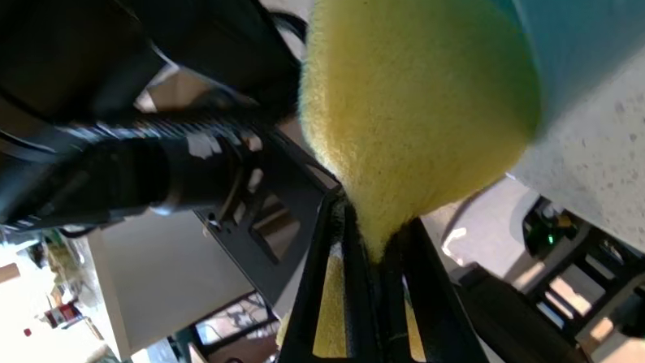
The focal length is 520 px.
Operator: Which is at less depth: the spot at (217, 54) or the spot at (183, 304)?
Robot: the spot at (217, 54)
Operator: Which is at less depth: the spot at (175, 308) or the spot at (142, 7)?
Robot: the spot at (142, 7)
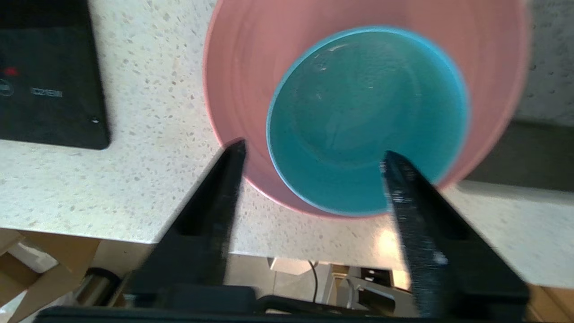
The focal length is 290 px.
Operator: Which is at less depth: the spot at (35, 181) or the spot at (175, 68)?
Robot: the spot at (175, 68)
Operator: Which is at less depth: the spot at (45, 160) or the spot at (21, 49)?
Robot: the spot at (21, 49)
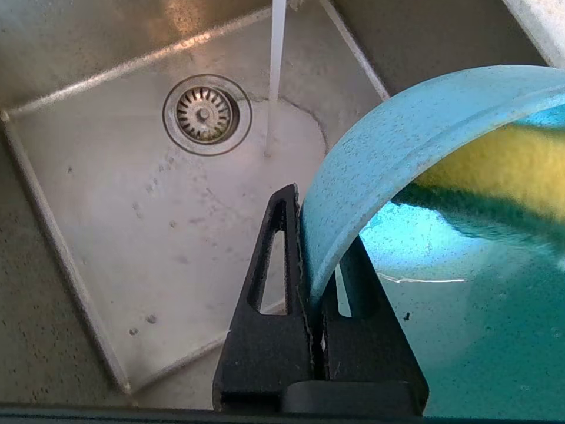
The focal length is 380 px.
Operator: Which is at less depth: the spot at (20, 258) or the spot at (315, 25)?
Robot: the spot at (20, 258)
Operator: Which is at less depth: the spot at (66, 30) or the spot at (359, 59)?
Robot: the spot at (66, 30)
